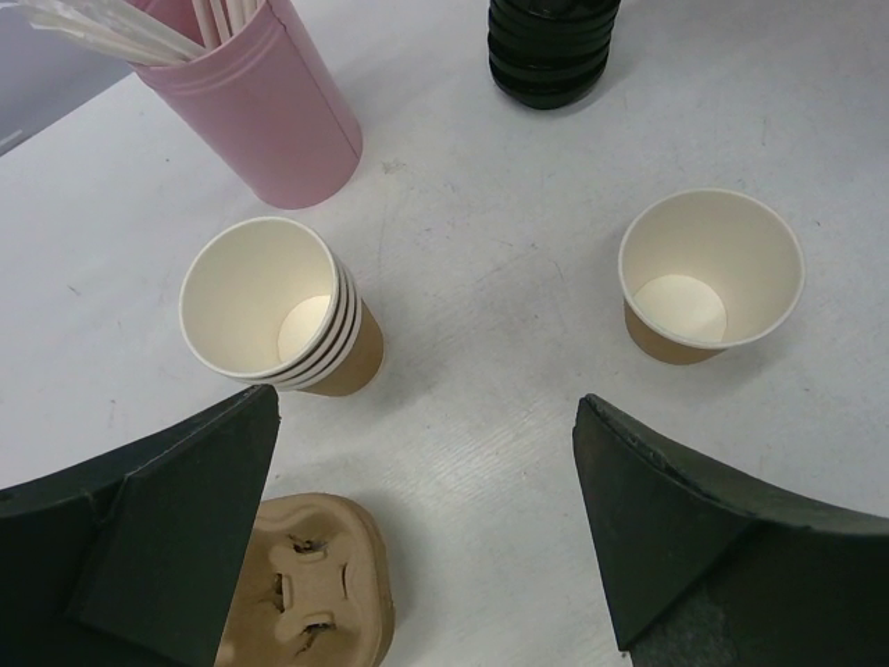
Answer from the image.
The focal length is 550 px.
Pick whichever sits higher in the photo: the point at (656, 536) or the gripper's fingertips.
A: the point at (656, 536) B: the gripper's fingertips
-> B
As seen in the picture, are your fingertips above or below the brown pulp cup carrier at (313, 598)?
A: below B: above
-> B
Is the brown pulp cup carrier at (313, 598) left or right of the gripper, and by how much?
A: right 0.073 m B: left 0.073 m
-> B
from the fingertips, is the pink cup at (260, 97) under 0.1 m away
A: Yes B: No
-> B
